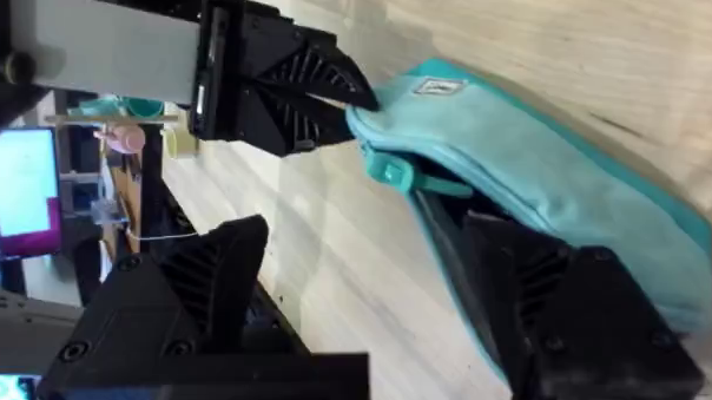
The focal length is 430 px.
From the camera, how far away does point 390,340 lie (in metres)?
0.411

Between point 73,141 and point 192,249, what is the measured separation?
214.5 centimetres

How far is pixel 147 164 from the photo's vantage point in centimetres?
132.8

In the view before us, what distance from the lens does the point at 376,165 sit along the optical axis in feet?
0.789

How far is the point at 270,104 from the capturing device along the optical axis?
0.971 feet

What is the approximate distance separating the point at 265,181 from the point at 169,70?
290 mm

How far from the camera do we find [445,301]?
35.1 cm

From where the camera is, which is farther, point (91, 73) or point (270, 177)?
point (270, 177)

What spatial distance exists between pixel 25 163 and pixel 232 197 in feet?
4.487

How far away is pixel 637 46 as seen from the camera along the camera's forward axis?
22.3 centimetres

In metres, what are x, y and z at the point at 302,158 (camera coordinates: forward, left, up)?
(0.496, 0.062, 0.048)

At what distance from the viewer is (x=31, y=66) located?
0.814ft

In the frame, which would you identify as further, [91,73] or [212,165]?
[212,165]

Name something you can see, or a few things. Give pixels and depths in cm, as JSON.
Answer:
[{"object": "bag", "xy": [546, 165], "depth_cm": 20.2}]

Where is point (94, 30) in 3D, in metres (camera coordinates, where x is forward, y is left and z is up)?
(0.261, 0.158, 0.103)

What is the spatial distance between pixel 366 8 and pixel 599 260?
0.322m

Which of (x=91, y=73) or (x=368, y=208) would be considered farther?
(x=368, y=208)

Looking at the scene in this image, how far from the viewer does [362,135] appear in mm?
254
